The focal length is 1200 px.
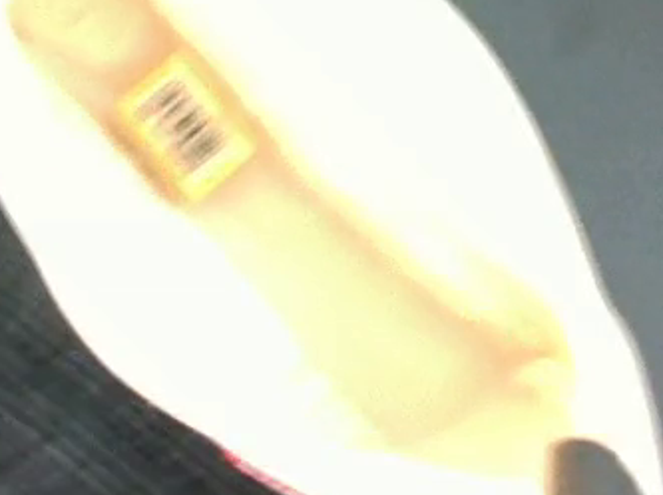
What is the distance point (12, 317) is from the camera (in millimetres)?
312

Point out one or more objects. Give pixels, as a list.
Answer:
- pale yellow eraser (182, 124)
- pencil case (341, 358)

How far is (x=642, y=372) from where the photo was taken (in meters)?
0.360

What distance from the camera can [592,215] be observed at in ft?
1.162

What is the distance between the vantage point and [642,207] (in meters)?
0.358

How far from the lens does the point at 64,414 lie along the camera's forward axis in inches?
12.46

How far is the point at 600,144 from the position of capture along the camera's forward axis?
0.355 m

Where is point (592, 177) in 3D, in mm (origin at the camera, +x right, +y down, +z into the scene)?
(76, -20, 354)

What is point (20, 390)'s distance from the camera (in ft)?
1.028

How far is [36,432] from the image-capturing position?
1.033ft
